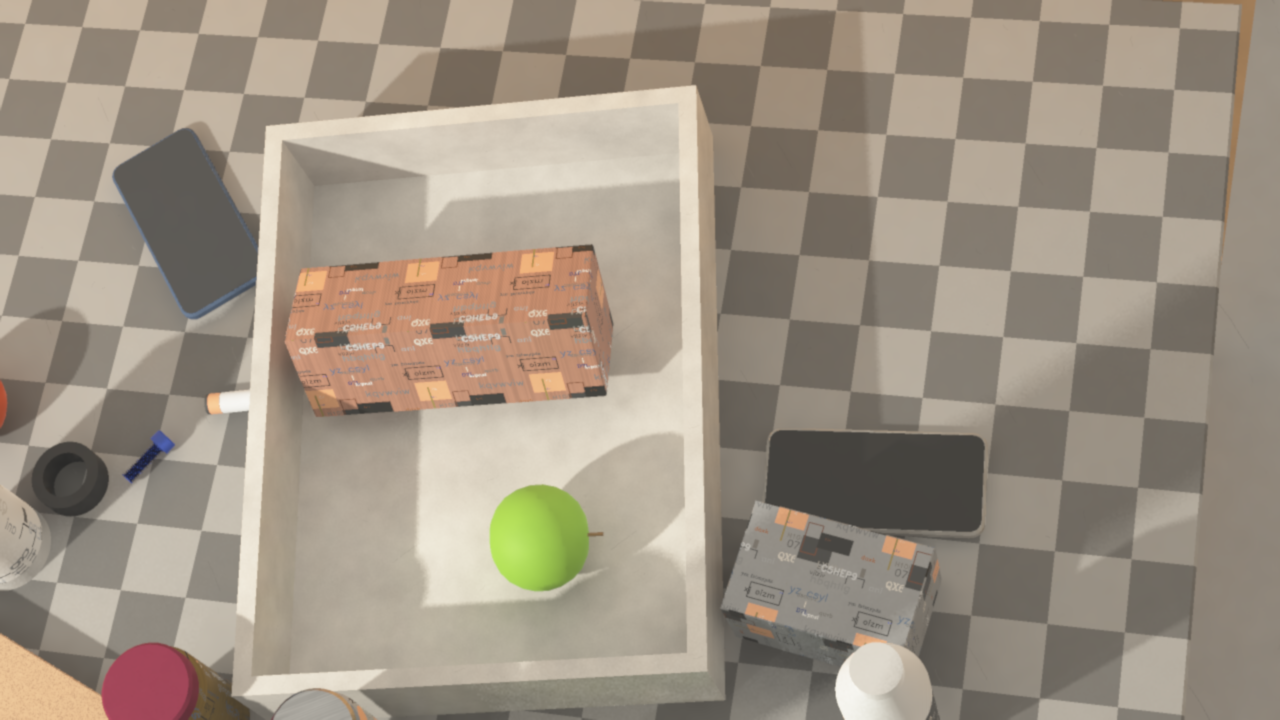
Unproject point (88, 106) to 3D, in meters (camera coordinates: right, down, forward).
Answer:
(-0.410, -0.188, 1.696)

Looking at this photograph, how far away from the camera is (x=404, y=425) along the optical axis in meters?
1.55

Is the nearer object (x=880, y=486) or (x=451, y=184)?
(x=880, y=486)

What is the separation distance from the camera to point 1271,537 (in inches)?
85.32

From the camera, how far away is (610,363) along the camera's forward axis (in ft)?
5.05

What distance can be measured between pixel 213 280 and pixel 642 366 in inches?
12.55

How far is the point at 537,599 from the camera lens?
4.877 ft

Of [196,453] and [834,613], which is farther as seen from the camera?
[196,453]

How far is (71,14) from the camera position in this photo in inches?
68.09

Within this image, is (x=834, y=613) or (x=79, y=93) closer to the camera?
(x=834, y=613)

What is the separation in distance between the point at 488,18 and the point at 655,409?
33.7cm

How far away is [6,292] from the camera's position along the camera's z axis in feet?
5.41

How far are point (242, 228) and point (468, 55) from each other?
0.673ft

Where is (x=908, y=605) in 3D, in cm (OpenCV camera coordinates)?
(16.2, 14.8, 137.3)

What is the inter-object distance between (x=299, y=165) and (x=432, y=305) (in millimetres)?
188

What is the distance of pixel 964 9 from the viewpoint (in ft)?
5.23

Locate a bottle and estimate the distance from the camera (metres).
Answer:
(885, 685), 1.267 metres

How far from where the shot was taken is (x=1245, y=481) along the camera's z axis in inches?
86.28
